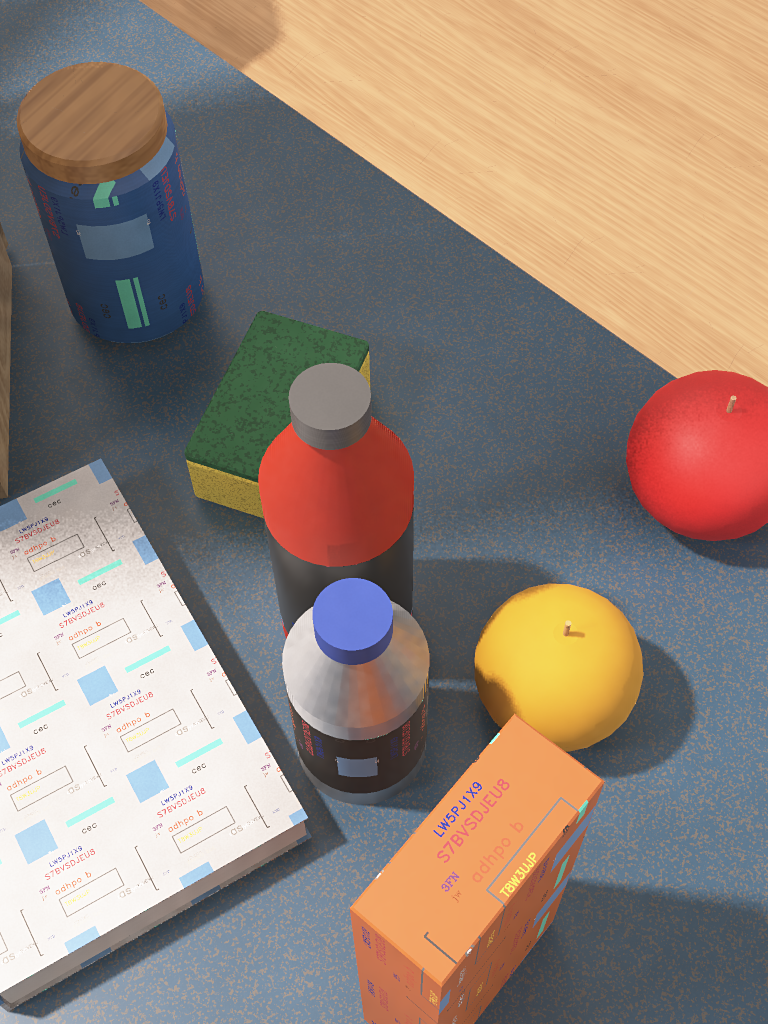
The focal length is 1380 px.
measured depth of the jar near (112, 200) (mm) = 644
the box near (473, 883) z-depth (mm) = 416
distant one of the bottle near (336, 494), the spot at pixel (621, 843) = spot at pixel (621, 843)
